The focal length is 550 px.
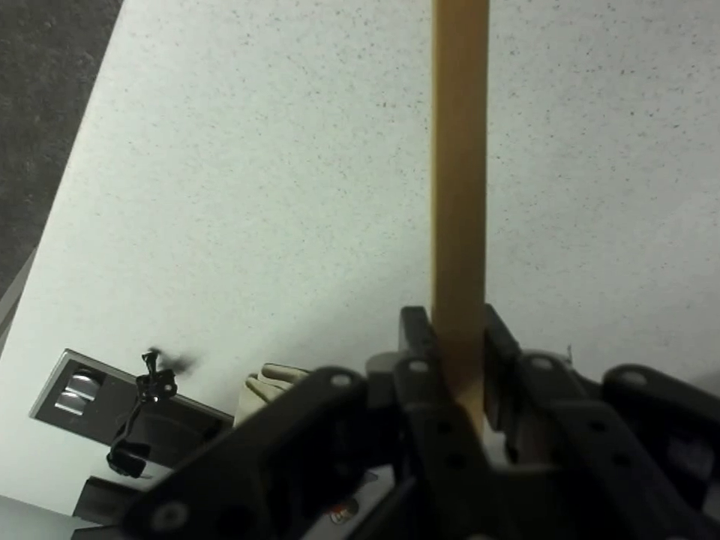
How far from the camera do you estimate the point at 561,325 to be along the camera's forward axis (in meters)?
0.516

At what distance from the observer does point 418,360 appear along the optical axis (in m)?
0.131

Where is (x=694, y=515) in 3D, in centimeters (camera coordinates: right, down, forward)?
(4.5, 3.3, 7.6)

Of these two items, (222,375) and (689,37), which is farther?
(222,375)

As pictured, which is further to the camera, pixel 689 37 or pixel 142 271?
pixel 142 271

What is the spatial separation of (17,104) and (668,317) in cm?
174.0

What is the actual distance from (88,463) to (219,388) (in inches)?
21.78

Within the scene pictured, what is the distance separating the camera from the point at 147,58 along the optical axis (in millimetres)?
351

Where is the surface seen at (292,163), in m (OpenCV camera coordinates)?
(-0.050, -0.079, 0.404)

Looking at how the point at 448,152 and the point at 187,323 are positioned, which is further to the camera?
the point at 187,323

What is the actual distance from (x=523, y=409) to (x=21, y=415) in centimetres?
102.0

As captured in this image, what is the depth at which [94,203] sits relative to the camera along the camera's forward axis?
1.532 ft

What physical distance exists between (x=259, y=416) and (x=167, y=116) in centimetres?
33.0

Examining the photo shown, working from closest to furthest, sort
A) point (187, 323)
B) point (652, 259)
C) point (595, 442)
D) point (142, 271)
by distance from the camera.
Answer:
point (595, 442), point (652, 259), point (142, 271), point (187, 323)

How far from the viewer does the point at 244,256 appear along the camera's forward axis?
1.628 feet

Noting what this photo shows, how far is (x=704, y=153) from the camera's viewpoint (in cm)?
35.6

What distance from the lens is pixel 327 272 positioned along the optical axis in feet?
1.634

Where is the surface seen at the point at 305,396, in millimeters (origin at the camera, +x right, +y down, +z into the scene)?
(-11, 27, 115)

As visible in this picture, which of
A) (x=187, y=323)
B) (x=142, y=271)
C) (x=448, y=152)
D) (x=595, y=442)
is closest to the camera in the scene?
(x=595, y=442)

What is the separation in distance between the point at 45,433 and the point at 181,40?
89.1 centimetres

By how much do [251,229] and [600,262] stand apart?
11.24 inches

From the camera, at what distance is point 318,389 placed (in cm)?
11.7

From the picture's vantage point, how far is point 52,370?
75.0 cm
